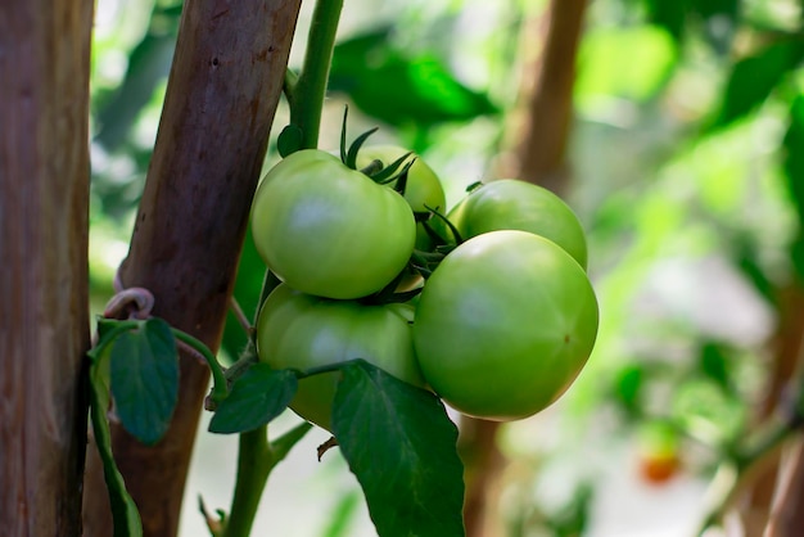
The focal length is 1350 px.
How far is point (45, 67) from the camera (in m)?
0.410
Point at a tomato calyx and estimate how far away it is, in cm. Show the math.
Position in the image: (375, 165)
Opposite edges: (340, 134), (406, 184)
Size in the image = √((406 - 340)² + (184 - 134)²) = 83 px
Actual size ≈ 3.1 cm
Depth = focal length × actual size / size in the image = 1350 × 3.1 / 83 = 50.4 cm
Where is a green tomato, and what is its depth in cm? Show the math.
Position in the image: (505, 325)
Opposite edges: (455, 407), (554, 243)
Size in the image = √((554 - 455)² + (407 - 243)²) = 192 px
Actual size ≈ 6.7 cm
Depth = focal length × actual size / size in the image = 1350 × 6.7 / 192 = 47.1 cm
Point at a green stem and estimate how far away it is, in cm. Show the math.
Position in the image: (211, 361)
Opposite edges: (174, 328), (227, 396)
Size in the image = √((227 - 174)² + (396 - 328)²) = 86 px
Actual size ≈ 3.1 cm
Depth = focal length × actual size / size in the image = 1350 × 3.1 / 86 = 48.7 cm
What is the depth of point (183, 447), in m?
0.583
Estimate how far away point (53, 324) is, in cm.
44.3
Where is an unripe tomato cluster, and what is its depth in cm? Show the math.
Position in the image: (463, 285)
Opposite edges: (254, 239), (596, 329)
Size in the image = √((596 - 254)² + (329 - 239)²) = 354 px
Actual size ≈ 12.5 cm
Depth = focal length × actual size / size in the image = 1350 × 12.5 / 354 = 47.7 cm
